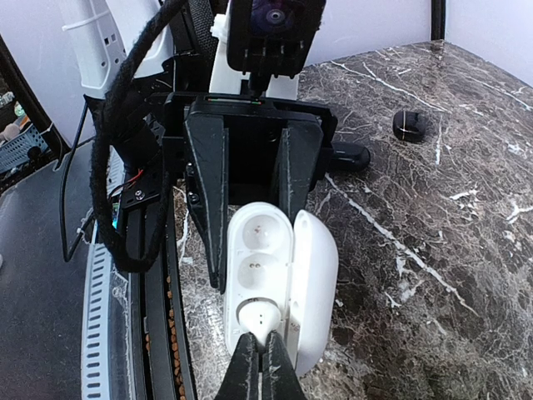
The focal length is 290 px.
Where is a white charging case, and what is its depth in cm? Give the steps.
Position in the image: (281, 267)
Opposite edges: (226, 282), (334, 295)
Apparent size = √((334 - 226)² + (295 - 282)²) = 109 px
Actual size ≈ 3.9 cm
Depth = focal length · actual size / apparent size = 290 · 3.9 / 109 = 10.4 cm
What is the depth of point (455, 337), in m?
0.17
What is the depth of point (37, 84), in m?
0.45
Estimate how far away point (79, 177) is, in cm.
46.3
